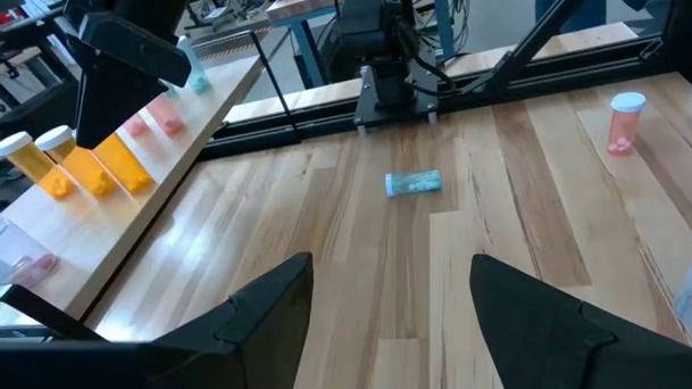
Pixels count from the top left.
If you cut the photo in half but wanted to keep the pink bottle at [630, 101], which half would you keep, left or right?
right
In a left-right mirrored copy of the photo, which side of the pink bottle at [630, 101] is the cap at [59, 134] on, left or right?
right
